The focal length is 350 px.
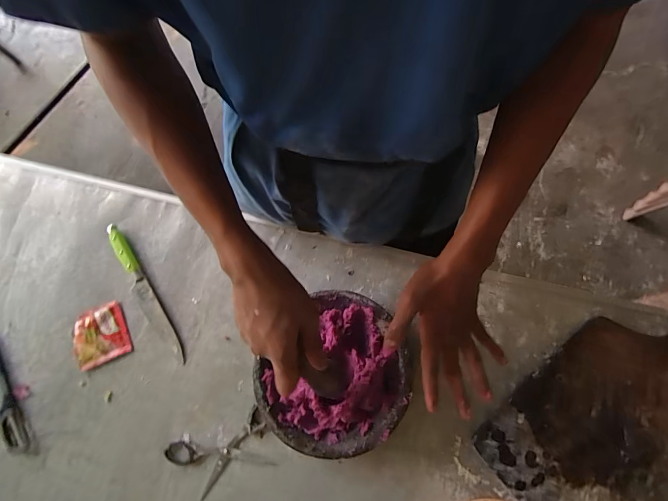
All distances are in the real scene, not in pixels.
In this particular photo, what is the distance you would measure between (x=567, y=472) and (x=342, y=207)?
1.406 feet

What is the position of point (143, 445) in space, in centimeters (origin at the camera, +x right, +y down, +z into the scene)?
(-26.4, 26.9, 49.0)

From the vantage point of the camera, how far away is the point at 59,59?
1.596m

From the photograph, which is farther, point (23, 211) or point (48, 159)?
point (48, 159)

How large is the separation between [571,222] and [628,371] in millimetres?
966

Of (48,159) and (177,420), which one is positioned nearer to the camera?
(177,420)

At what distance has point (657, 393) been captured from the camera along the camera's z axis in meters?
0.453

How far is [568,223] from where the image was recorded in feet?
4.156

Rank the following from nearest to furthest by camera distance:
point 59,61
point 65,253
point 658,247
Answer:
point 65,253 < point 658,247 < point 59,61

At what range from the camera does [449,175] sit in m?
0.425

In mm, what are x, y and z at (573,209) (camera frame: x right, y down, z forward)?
(863, -149, 1278)

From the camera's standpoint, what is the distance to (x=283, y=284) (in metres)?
0.345

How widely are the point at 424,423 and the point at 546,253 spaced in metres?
1.017

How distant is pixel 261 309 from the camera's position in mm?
337

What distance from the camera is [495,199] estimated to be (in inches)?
13.96

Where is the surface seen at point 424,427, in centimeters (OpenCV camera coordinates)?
(12.0, 23.5, 47.2)

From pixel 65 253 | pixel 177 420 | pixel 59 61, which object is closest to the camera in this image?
pixel 177 420

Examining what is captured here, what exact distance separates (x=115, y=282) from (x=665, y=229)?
166.3 cm

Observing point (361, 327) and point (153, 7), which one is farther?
point (361, 327)

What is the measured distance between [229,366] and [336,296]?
0.632 ft

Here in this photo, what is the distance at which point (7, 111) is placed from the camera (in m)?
1.487

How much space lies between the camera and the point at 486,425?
46.1cm
